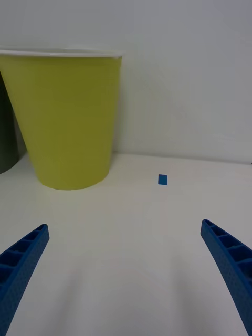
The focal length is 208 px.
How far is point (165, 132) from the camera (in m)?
0.490
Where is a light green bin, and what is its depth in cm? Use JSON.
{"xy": [70, 115], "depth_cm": 30.5}
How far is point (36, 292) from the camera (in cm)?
22.8
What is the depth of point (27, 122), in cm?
31.7
